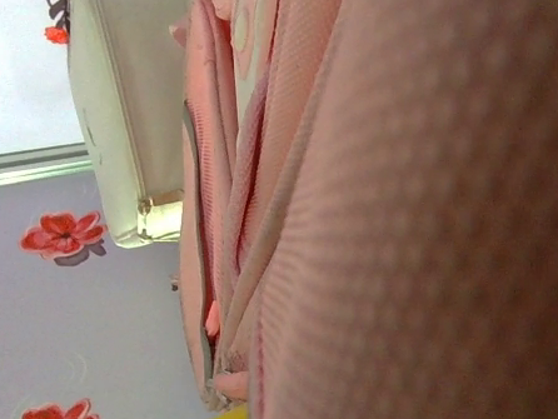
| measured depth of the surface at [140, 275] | 752 mm. |
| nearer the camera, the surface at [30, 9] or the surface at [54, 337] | The surface at [30, 9]. |
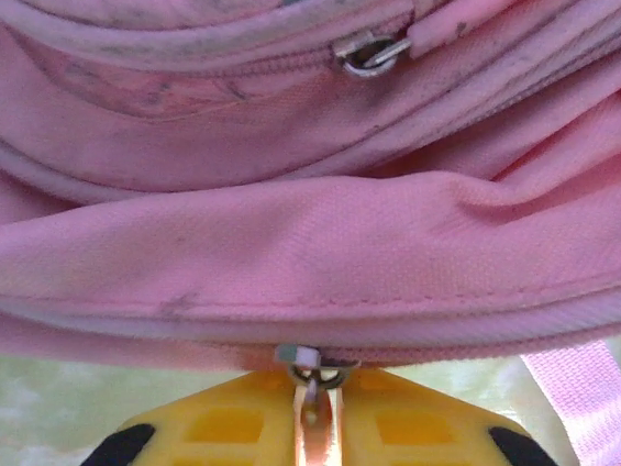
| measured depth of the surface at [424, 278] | 77 mm. |
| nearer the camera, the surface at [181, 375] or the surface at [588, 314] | The surface at [588, 314]. |
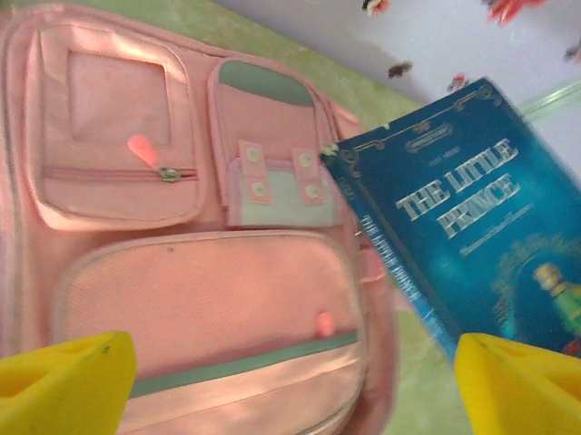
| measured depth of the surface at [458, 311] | 174 mm. |
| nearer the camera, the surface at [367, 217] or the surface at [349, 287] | The surface at [367, 217]. |
